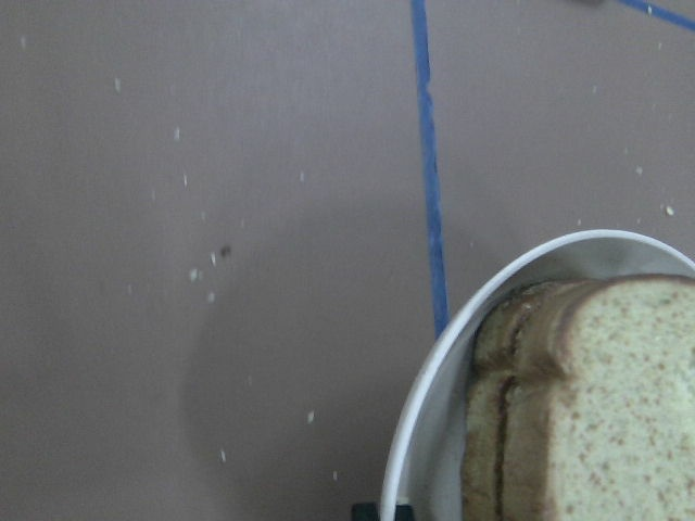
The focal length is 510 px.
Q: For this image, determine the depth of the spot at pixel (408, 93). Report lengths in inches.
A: 11.4 inches
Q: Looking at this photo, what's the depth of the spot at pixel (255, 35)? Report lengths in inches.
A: 9.9 inches
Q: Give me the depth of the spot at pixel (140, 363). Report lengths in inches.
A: 8.2 inches
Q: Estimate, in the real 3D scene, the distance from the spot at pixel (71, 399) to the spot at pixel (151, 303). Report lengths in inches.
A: 1.9 inches
